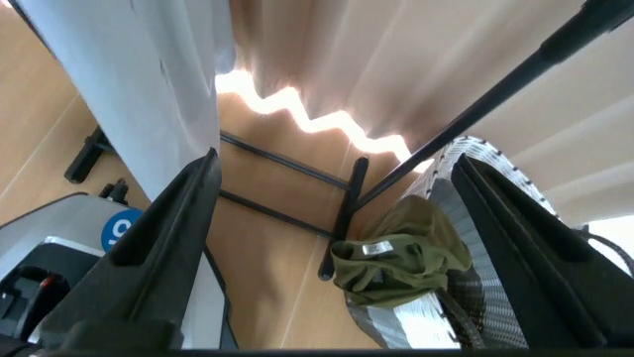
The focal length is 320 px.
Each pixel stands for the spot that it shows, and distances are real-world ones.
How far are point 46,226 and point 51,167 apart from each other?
34.1 centimetres

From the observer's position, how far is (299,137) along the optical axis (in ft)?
3.352

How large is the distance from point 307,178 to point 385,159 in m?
0.269

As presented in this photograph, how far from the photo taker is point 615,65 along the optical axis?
1.923 feet

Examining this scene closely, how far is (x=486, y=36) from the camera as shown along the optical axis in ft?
1.945

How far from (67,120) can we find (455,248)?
971 mm

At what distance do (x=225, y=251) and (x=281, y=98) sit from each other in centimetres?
50.2

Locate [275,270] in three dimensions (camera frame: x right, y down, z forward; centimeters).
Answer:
(-11.4, 25.4, 91.7)

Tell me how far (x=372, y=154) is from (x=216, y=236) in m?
0.547

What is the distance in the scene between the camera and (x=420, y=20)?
1.946 ft

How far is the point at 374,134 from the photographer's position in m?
1.023

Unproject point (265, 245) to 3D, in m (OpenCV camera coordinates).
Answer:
(-0.144, 0.185, 0.928)

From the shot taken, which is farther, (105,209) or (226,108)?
(226,108)

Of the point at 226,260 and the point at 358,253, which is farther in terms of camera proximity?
the point at 226,260

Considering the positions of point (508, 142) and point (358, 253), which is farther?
point (508, 142)

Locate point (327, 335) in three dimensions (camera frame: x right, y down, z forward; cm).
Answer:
(3.3, 43.4, 90.1)

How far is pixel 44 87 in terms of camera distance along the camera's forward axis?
0.834m

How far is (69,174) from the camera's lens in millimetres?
801

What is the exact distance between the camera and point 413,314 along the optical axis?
21.34 inches

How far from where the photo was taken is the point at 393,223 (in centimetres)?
51.1

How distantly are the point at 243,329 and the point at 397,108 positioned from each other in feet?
2.375
